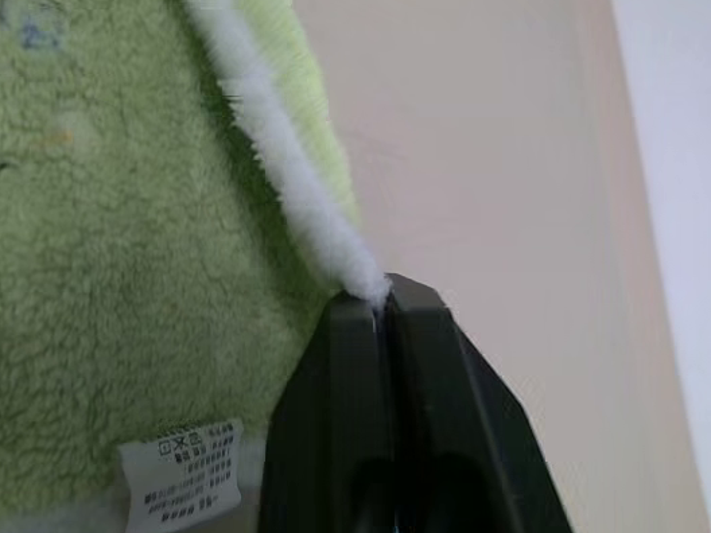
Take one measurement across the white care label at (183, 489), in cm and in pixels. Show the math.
Real size: about 1.6 cm
Edges: (170, 435), (192, 525)
Size in the image = sqrt((192 - 170)^2 + (525 - 435)^2) = 93 px
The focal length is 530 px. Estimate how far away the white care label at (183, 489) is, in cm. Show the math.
Distance from the camera = focal length * real size / size in the image = 530 * 1.6 / 93 = 9.1 cm
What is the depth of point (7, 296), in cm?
7.5
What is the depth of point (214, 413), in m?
0.095
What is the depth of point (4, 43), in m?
0.077
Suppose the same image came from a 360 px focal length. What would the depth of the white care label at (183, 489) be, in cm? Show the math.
Distance from the camera = focal length * real size / size in the image = 360 * 1.6 / 93 = 6.2 cm
